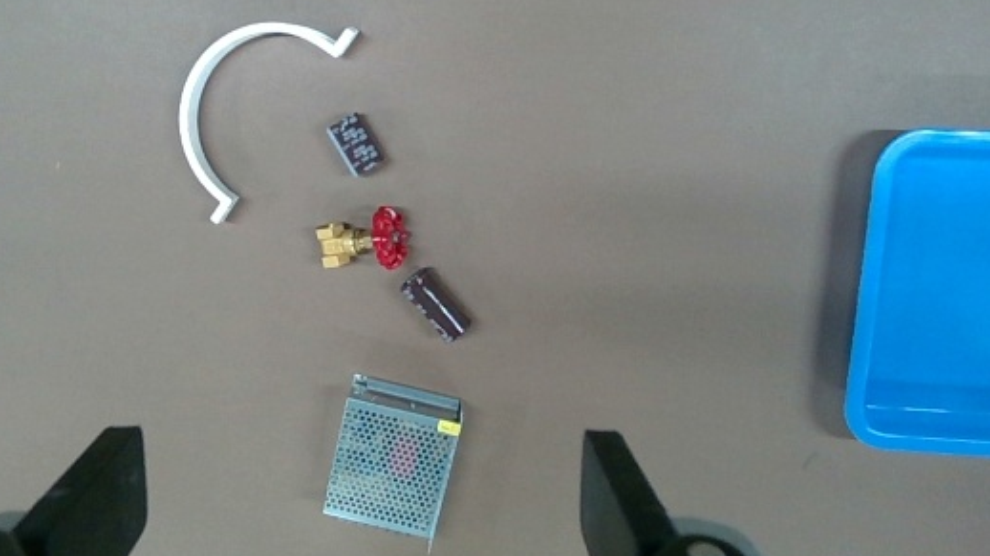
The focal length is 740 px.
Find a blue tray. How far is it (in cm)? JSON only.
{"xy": [931, 363], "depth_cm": 61.9}
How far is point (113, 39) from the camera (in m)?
0.634
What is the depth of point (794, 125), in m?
0.605
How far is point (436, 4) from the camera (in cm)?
61.2
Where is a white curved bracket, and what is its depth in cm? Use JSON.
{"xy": [193, 92], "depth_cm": 62.1}
